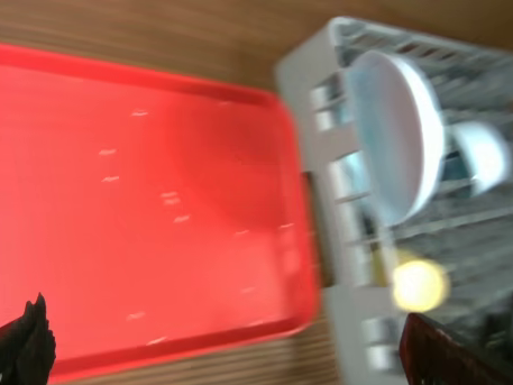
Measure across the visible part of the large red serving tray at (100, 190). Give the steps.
Actual size ≈ 30.2 cm
Edges: (98, 373), (102, 61)
Size in pixels = sqrt((102 - 98)^2 + (373 - 61)^2) = 312 px
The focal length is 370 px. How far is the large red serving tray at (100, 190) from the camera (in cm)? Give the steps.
Distance = focal length * actual size / size in pixels = 370 * 30.2 / 312 = 35.8 cm
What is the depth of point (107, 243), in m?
0.352
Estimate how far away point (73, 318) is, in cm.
32.3
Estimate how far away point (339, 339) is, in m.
0.456
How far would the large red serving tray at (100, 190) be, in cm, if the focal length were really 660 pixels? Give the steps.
Distance = focal length * actual size / size in pixels = 660 * 30.2 / 312 = 63.9 cm
